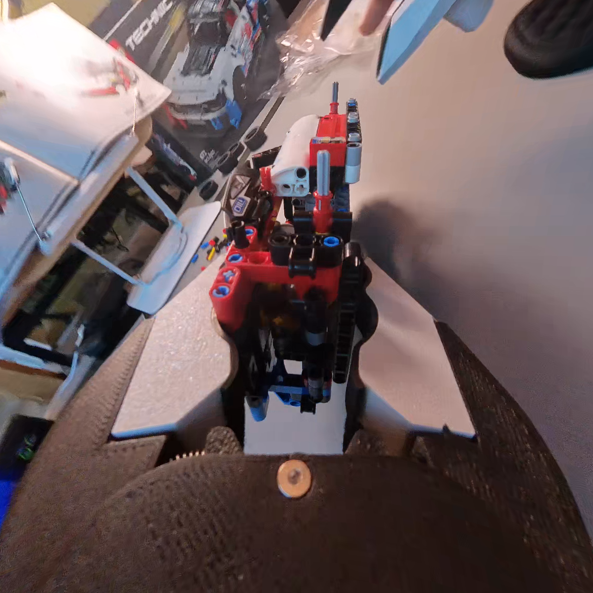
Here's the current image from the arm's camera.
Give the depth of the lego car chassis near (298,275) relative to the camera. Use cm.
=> 9.1 centimetres
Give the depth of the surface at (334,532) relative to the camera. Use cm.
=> 4.6 centimetres
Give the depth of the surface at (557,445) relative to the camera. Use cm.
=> 13.0 centimetres
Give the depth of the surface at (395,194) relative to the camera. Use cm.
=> 26.3 centimetres
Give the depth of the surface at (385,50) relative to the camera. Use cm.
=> 15.0 centimetres
